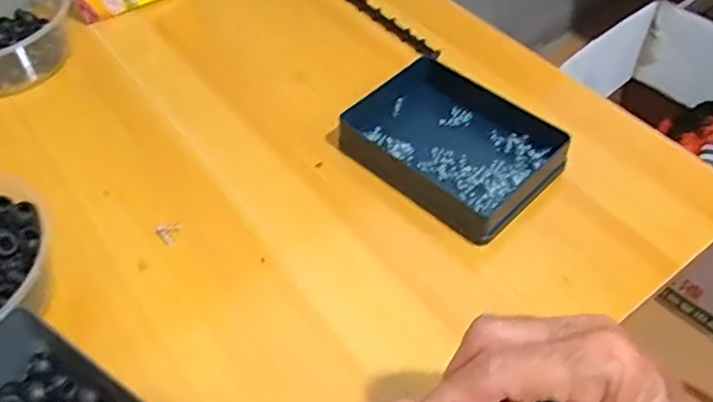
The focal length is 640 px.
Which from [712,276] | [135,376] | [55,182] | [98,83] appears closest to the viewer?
[135,376]

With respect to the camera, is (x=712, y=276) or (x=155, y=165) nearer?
(x=155, y=165)

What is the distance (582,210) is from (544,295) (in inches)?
3.13

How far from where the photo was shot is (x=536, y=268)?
435 mm

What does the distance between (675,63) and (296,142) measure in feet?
2.521

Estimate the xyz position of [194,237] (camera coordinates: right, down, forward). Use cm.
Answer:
(-11.8, 2.6, 46.6)

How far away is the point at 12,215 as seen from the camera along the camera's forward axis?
0.405 m

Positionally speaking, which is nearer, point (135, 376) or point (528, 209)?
point (135, 376)

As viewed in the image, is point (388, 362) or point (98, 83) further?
point (98, 83)

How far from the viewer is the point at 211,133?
1.752 ft

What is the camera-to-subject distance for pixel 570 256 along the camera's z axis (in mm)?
439

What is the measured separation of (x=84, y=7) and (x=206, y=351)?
0.391 metres

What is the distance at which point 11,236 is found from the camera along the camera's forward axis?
15.75 inches

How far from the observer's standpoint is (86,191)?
493mm

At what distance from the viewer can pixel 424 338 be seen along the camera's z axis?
0.406 meters

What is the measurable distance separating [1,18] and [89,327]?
37.2cm

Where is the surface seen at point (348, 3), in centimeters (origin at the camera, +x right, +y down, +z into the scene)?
(-0.8, -19.6, 63.9)

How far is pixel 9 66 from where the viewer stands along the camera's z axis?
579mm

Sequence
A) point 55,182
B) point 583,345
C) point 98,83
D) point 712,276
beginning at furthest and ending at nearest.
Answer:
point 712,276 > point 98,83 > point 55,182 > point 583,345

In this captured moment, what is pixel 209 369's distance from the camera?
398 millimetres

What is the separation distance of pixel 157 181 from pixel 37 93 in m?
0.162

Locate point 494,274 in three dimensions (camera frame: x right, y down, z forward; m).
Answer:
(0.093, 0.050, 0.435)

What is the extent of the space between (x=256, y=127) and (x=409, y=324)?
8.68 inches
